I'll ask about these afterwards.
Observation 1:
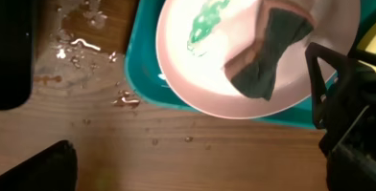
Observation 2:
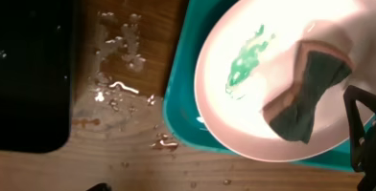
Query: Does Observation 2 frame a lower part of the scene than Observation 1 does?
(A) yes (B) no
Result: B
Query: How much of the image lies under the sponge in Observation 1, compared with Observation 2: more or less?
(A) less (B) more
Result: B
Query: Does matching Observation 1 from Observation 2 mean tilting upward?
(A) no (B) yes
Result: A
